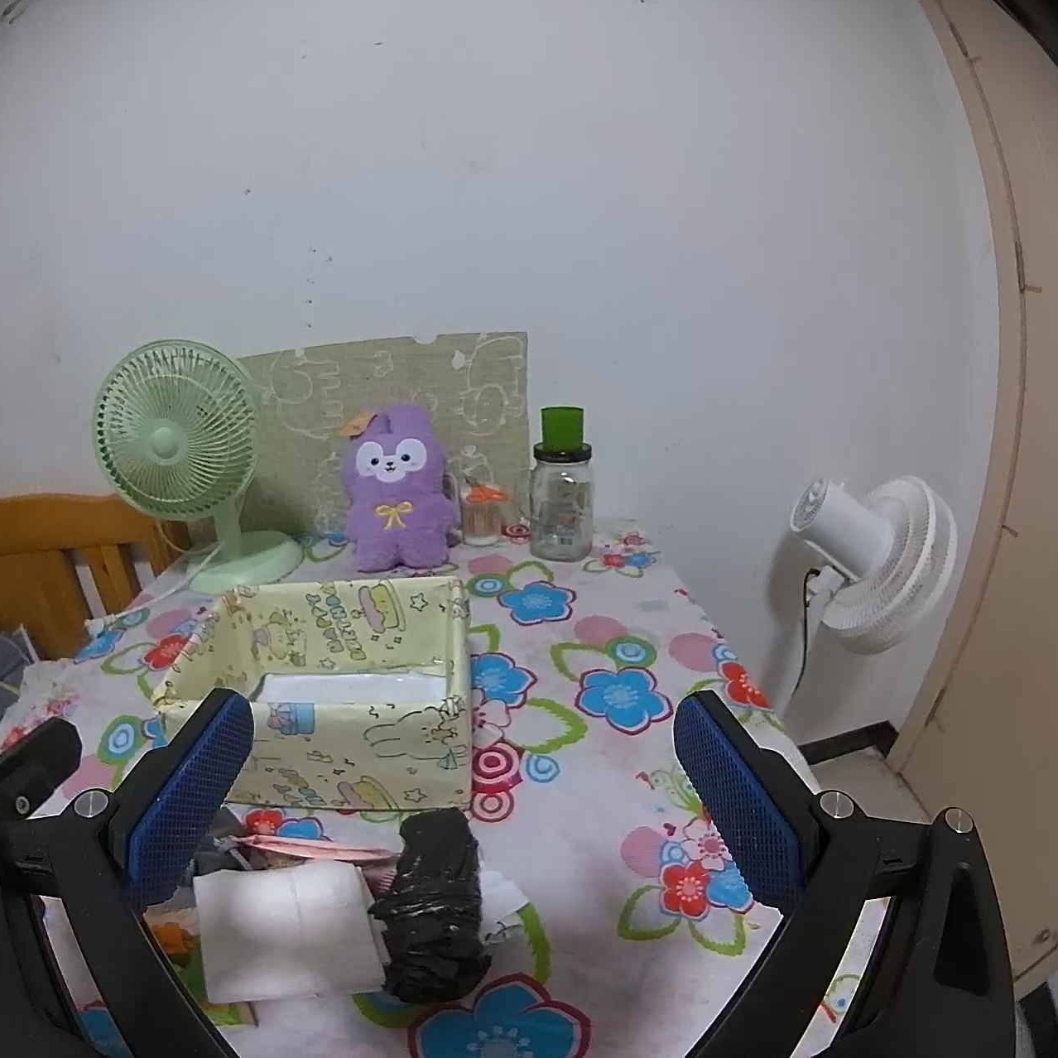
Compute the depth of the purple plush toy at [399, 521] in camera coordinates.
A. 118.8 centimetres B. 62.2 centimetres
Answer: B
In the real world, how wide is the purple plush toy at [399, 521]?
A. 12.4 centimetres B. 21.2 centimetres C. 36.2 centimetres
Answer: A
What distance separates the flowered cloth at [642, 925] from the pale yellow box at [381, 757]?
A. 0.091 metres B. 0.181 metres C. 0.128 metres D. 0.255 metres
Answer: B
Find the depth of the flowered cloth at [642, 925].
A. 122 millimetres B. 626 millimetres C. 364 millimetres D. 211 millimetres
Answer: D
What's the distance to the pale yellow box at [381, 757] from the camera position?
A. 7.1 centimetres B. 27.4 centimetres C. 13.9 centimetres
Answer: B
